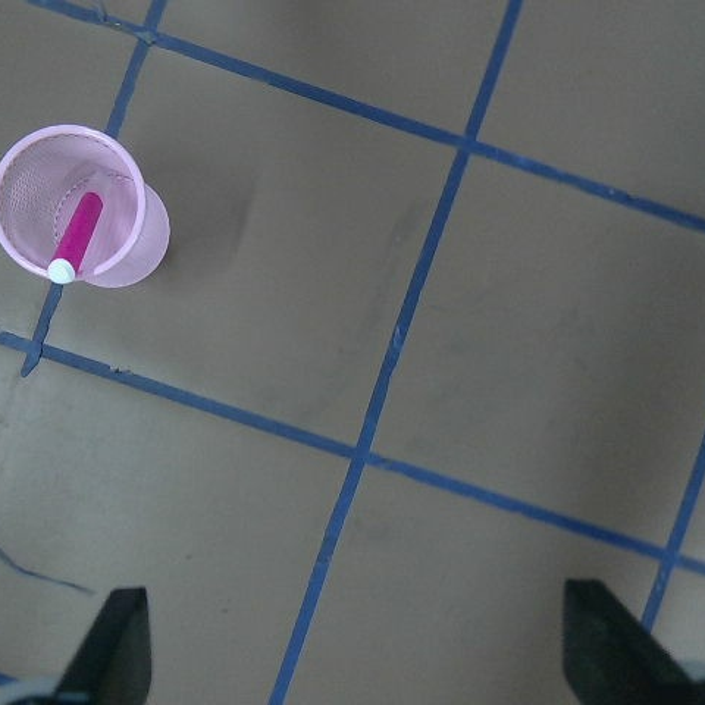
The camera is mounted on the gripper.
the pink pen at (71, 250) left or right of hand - Left
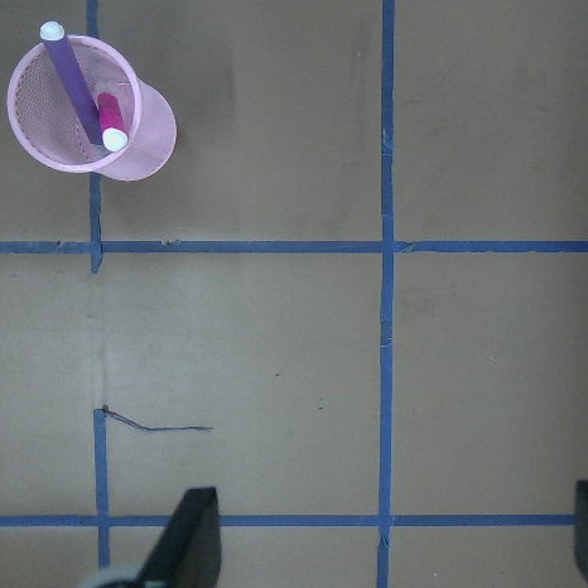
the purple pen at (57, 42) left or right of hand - Left
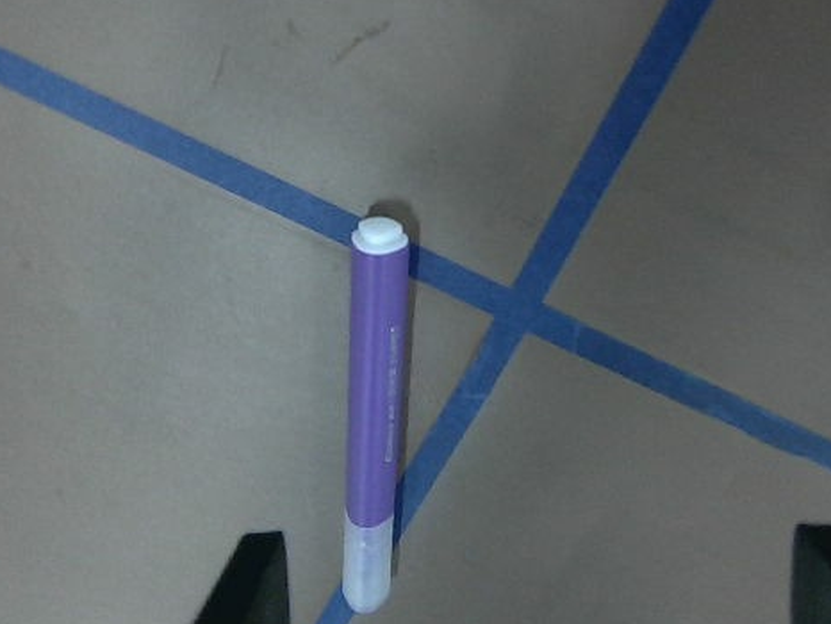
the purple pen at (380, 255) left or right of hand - Left
